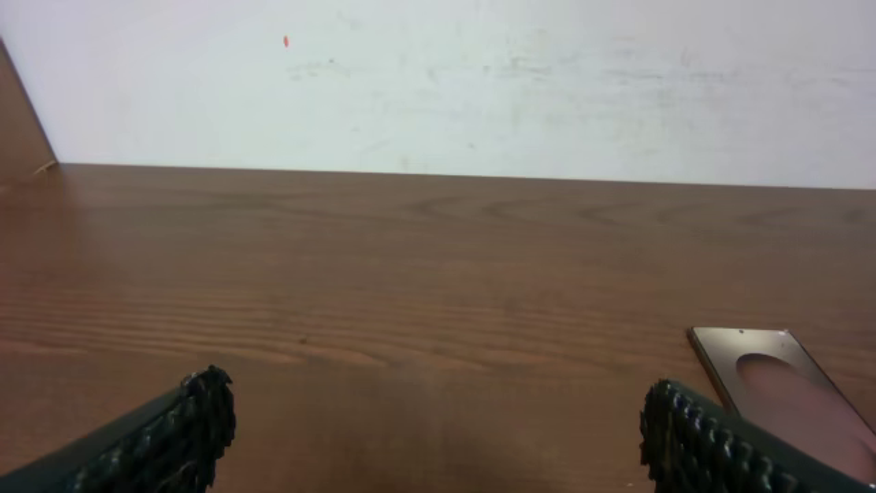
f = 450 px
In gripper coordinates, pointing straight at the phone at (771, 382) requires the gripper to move down.
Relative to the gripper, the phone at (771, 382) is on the right.
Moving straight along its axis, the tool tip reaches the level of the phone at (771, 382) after 6.5 in.
